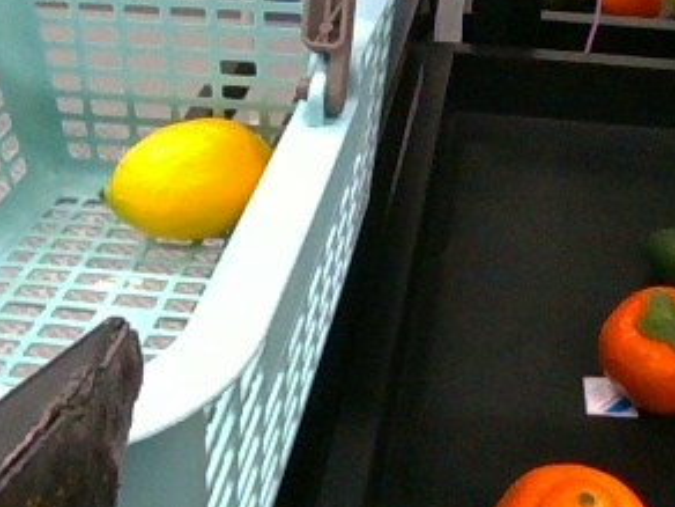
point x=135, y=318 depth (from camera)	483 millimeters
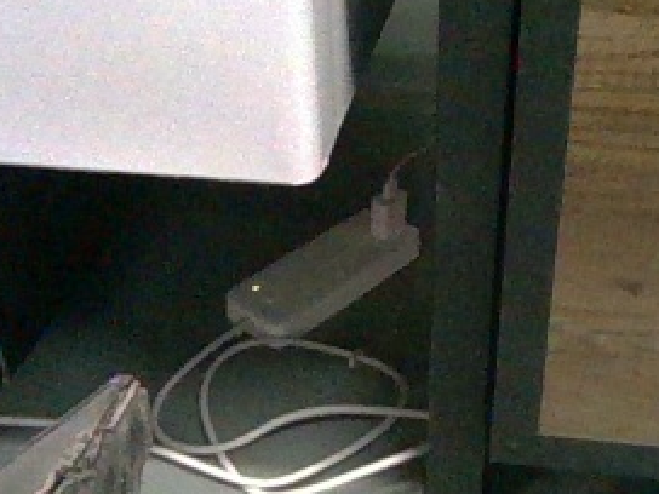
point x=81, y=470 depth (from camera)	87 millimeters
